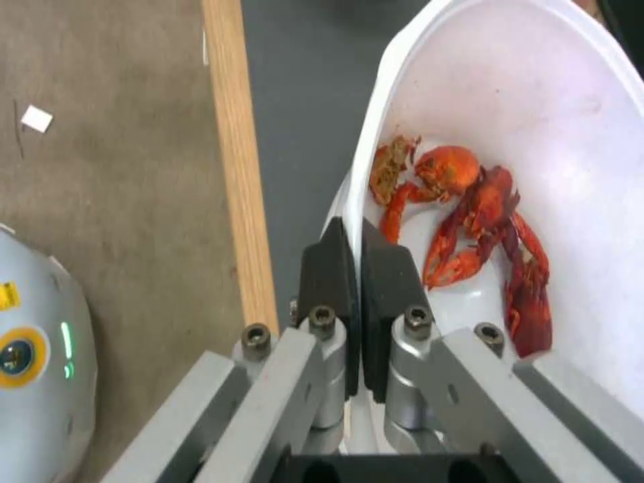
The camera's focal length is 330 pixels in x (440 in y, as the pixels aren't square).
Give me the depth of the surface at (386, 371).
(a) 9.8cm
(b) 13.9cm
(a)
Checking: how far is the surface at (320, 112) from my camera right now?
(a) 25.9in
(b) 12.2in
(b)
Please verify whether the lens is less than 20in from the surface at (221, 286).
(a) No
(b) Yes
(a)
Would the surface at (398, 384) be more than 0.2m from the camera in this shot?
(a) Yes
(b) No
(b)
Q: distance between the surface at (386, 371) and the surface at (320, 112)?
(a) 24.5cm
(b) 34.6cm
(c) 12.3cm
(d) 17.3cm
(a)
